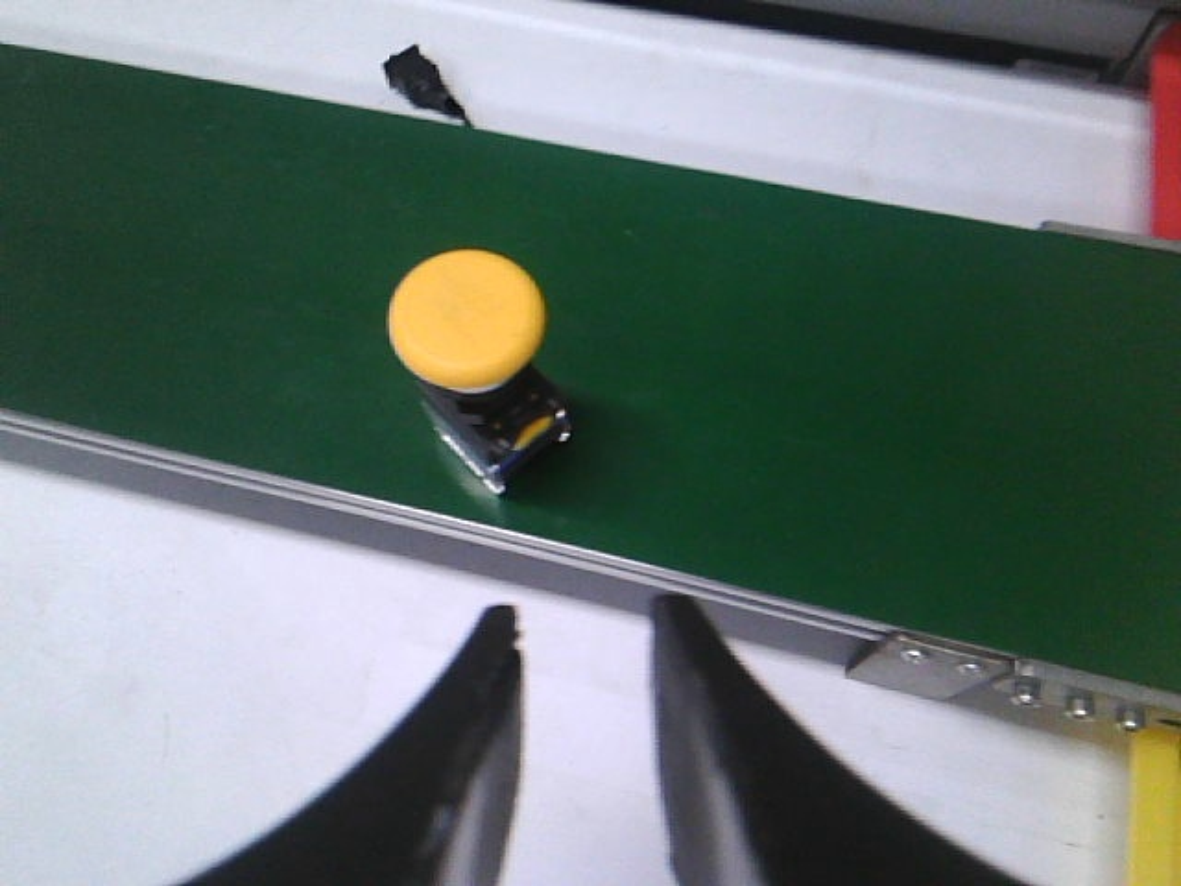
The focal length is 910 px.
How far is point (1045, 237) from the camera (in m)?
0.311
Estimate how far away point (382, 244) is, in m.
0.320
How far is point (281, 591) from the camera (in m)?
0.343
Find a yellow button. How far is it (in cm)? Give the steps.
Position in the image: (469, 309)
Endpoints: (413, 372), (520, 265)
Span in the image = sqrt((520 - 413)**2 + (372 - 265)**2) = 151 px
Actual span ~ 3.6 cm
Depth = focal length * actual span / span in the image = 910 * 3.6 / 151 = 21.7 cm
